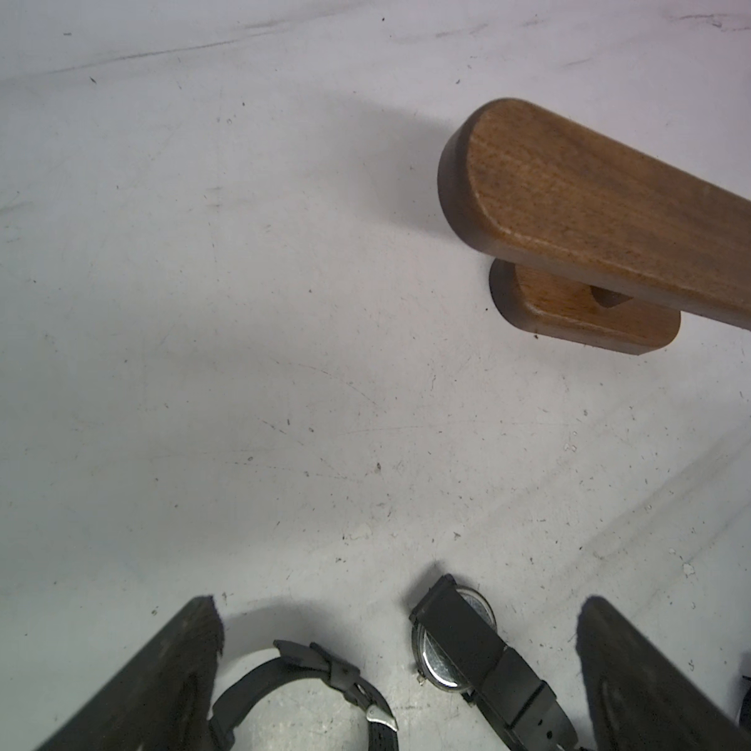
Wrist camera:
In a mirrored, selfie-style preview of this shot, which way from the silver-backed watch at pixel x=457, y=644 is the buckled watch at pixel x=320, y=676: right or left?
Right.
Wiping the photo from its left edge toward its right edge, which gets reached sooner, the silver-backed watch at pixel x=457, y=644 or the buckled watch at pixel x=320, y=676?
The buckled watch.
